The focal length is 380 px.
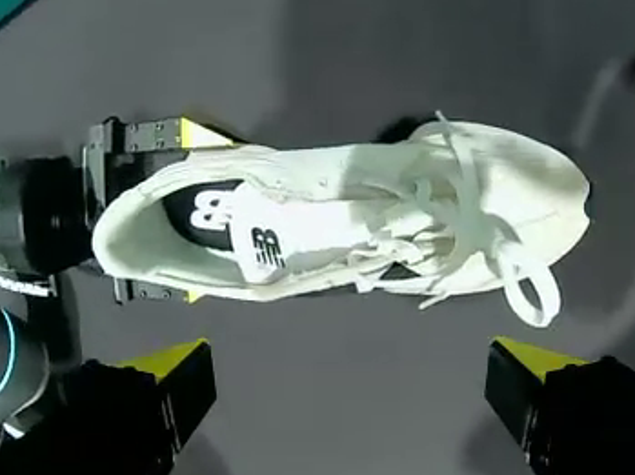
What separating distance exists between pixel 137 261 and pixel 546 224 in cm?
23.0

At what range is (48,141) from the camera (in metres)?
0.315

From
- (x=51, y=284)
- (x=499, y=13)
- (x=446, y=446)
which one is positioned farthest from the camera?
(x=446, y=446)

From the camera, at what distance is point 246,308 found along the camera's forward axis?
31.0cm

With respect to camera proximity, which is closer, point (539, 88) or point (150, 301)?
point (539, 88)

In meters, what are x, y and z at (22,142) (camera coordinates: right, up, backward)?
(-0.329, 0.095, -0.324)

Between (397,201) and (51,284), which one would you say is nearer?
(397,201)

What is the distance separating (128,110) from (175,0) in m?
0.099

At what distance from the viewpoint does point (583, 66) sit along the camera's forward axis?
0.208 m

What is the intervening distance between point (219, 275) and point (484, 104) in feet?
0.677

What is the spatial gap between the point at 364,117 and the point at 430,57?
0.204 ft

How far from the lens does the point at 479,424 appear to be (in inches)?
11.82

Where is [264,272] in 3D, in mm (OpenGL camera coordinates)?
(-26, -17, -189)

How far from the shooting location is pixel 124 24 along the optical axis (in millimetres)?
268

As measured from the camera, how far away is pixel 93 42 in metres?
0.278

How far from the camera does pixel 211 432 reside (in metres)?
0.363

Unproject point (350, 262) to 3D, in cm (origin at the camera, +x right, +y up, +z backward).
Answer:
(1.5, -1.2, -18.3)

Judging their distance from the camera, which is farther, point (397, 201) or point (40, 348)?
point (40, 348)

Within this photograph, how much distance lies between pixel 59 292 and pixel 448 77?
0.436 meters

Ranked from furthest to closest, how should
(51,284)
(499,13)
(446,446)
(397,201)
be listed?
(446,446) > (51,284) > (499,13) > (397,201)

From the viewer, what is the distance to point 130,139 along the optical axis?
0.245 m

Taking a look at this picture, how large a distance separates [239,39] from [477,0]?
0.574 feet

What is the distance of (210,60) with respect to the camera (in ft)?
0.863
